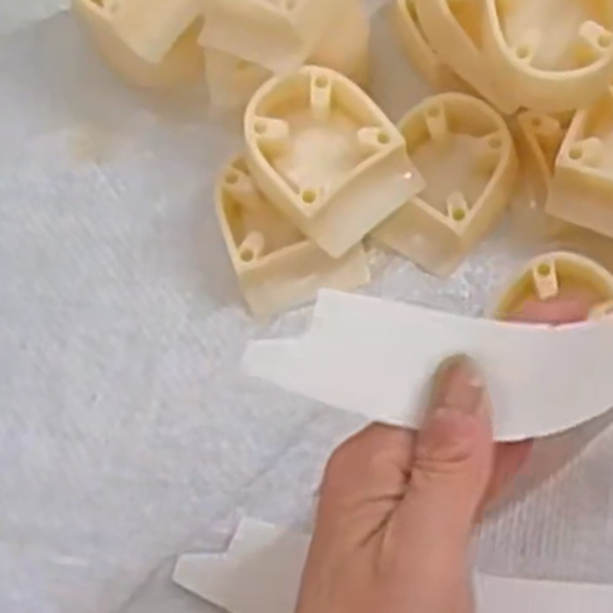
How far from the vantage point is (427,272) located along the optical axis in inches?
14.37

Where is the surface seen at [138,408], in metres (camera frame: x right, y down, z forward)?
(-0.057, 0.035, 0.363)

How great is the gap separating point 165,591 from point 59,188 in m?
0.159

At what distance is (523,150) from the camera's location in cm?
36.9

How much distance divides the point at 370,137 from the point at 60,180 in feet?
0.424

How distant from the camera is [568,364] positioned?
0.894 feet

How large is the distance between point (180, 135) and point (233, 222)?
0.157 ft

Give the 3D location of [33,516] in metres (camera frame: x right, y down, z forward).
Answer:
(-0.088, 0.068, 0.351)

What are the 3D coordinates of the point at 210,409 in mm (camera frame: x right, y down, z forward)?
(-32, 35, 358)

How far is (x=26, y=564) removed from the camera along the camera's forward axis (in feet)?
1.132

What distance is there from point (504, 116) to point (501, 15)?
0.136 ft

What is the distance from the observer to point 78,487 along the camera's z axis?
1.159 ft

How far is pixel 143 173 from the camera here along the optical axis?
39.9 centimetres

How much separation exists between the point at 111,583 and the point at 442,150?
0.188m

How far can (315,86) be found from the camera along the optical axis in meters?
0.352

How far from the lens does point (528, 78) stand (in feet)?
1.057

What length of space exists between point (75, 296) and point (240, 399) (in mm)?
76

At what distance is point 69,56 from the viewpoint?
42.3cm
